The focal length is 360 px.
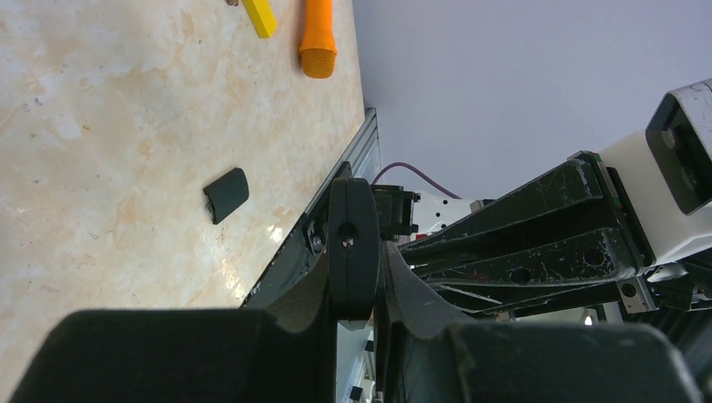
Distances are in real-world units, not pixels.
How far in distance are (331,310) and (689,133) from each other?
0.15 metres

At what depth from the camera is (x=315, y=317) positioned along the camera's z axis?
80 mm

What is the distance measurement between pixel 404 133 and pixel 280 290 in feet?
1.64

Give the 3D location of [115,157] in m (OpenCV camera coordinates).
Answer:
(-0.172, -0.031, 0.251)

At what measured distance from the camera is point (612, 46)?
62.5 centimetres

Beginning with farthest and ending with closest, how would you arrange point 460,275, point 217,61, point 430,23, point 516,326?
point 430,23 > point 217,61 > point 460,275 > point 516,326

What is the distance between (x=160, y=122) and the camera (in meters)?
0.28

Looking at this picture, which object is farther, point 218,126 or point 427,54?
point 427,54

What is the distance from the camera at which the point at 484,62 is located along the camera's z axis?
2.304 feet

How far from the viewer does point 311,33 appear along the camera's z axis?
0.47 metres

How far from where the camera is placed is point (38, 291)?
21.2 cm

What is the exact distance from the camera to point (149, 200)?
11.02 inches

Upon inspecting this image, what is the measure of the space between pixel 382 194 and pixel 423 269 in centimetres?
35.8

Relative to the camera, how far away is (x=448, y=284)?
0.629 feet

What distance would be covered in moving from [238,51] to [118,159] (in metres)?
0.17

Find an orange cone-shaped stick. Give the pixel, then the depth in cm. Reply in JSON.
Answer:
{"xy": [317, 38], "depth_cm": 46.3}

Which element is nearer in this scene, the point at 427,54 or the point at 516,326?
the point at 516,326

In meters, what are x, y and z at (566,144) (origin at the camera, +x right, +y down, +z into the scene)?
(0.427, -0.119, 0.753)
